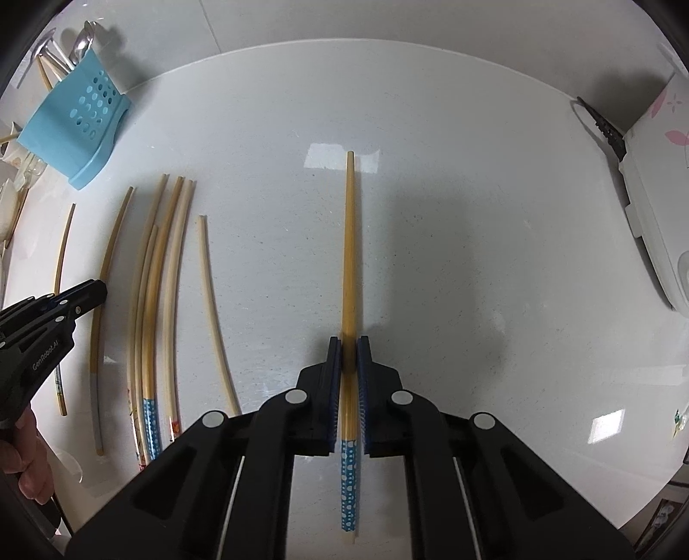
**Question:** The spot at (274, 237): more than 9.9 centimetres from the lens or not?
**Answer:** yes

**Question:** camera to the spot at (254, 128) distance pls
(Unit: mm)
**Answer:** Around 173 millimetres.

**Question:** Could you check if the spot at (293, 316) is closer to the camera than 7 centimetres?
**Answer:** no

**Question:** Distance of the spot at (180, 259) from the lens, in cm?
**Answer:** The depth is 14.8 centimetres.

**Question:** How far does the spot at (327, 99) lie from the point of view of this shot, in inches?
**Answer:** Depth: 7.0 inches.

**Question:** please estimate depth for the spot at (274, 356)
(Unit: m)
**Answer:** The camera is 0.133 metres from the spot at (274, 356).

